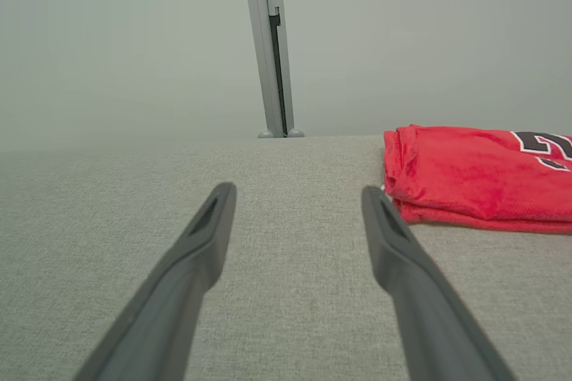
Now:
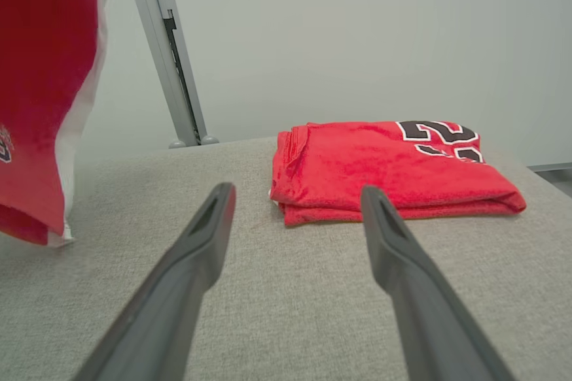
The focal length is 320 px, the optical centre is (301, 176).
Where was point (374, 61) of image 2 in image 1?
[473, 67]
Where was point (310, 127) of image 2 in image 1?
[417, 129]
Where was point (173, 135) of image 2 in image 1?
[262, 126]
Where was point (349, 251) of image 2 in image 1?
[467, 254]
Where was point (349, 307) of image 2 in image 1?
[472, 308]
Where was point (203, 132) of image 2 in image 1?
[291, 125]
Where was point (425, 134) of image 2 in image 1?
[545, 147]
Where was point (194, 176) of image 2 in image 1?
[302, 165]
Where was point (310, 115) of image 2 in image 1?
[397, 117]
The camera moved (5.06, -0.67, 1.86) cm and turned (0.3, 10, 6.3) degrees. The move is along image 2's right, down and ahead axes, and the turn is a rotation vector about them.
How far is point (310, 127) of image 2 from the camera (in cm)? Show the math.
In image 1: (417, 129)
Lens distortion: small
With the camera's turn undone = (417, 129) rotated by (-0.3, -10, -6.3) degrees = (352, 124)
Disparity in x = 352 - 310 = 42 px
Pixels from centre = 352 - 301 = 51 px
Depth = (focal length * move right - pixels from centre * move ahead) / disparity = (320 * 5.06 - 51 * 1.86) / 42 = (1619.2 - 94.86) / 42 = 1524.34 / 42 = 36.3 cm
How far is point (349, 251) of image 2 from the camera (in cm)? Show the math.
In image 1: (467, 254)
Lens distortion: small
With the camera's turn undone = (467, 254) rotated by (-0.3, -10, -6.3) degrees = (409, 236)
Disparity in x = 409 - 349 = 60 px
Pixels from centre = 409 - 301 = 108 px
Depth = (focal length * move right - pixels from centre * move ahead) / disparity = (320 * 5.06 - 108 * 1.86) / 60 = (1619.2 - 200.88) / 60 = 1418.32 / 60 = 23.6 cm
